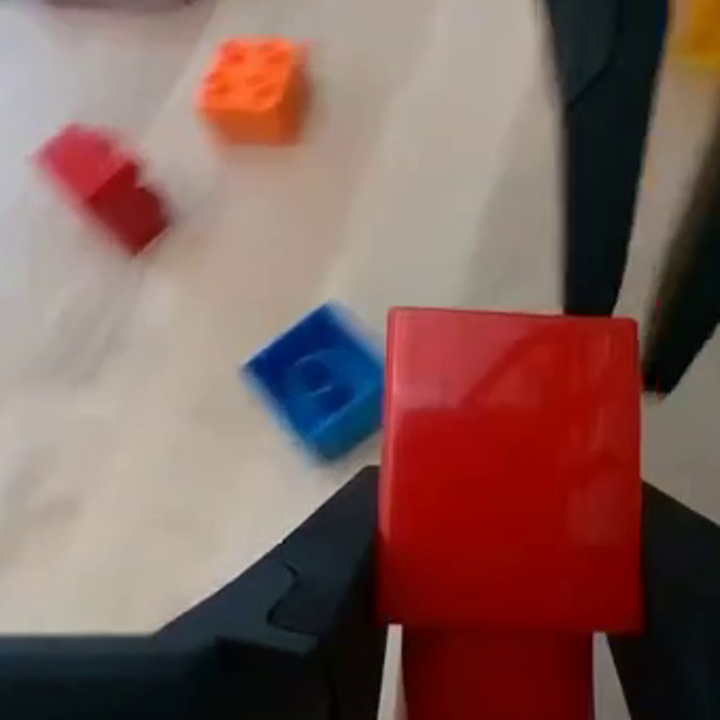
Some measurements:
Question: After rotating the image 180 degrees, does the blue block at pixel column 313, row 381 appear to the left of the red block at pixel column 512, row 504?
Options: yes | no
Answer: no

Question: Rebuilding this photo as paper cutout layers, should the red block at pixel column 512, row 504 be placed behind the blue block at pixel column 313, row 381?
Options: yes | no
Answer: no

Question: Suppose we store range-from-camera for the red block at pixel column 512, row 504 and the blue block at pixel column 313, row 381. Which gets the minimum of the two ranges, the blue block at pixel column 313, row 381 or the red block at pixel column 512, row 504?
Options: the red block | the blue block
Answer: the red block

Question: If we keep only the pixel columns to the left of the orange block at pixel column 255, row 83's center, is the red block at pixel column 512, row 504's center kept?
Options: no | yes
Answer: no

